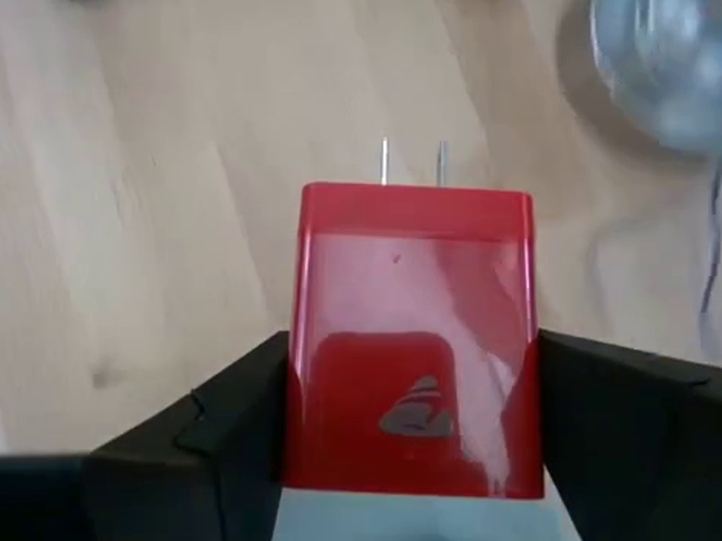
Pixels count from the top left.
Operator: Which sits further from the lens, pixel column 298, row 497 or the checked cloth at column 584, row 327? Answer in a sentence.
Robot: I can't tell, because I don't see any checked cloth.
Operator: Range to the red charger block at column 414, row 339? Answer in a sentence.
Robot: Looking through the camera, the red charger block at column 414, row 339 is about 8.8 cm away.
